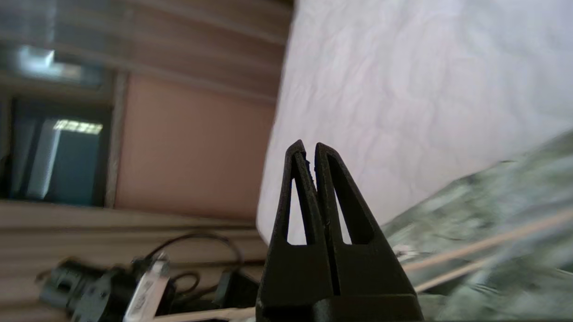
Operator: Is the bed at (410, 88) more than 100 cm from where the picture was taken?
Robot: no
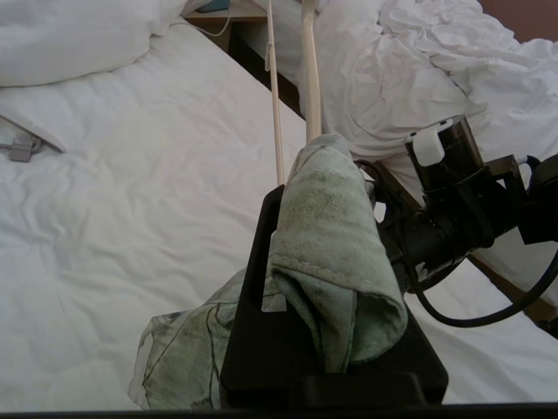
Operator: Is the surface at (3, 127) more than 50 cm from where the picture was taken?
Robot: yes
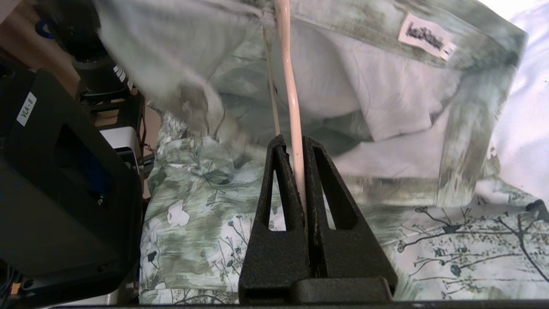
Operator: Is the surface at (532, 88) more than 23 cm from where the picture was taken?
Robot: yes
